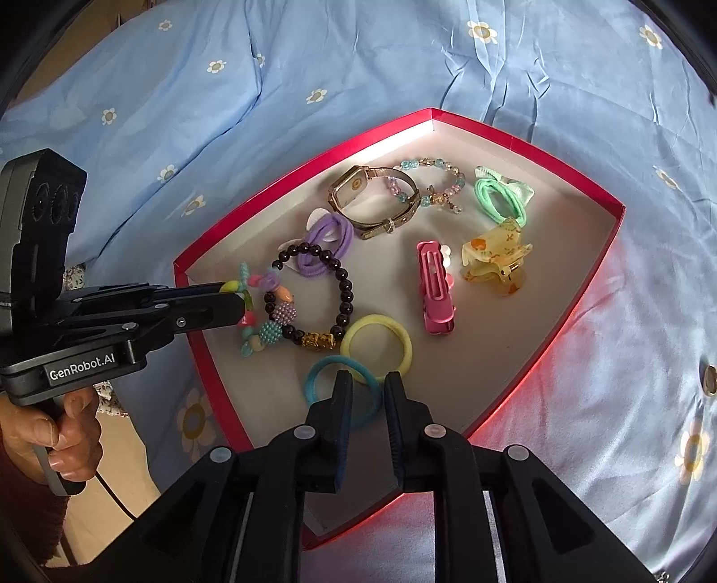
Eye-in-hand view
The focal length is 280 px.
Q1. What's the distance to point column 461, row 258 from the camera position? (Unit: m) Tell me briefly.
A1. Around 0.16m.

Q2. Let me know whether point column 253, row 181 is farther from the camera than 0.73m.
A2. no

Q3. Please determine how far apart point column 253, row 181 and point column 183, row 392 are. (Unit: m) Tell me briefly.
A3. About 0.26m.

Q4. Depth of point column 308, row 259 from the viewer? (Unit: m) Tell me briefly.
A4. 0.17m.

Q5. In this picture, how far from the camera is point column 331, row 459? (Unit: m) Tell me briefly.
A5. Roughly 0.07m from the viewpoint.

Q6. Given 0.38m, is point column 396, row 203 nearer the camera than that?
A6. yes

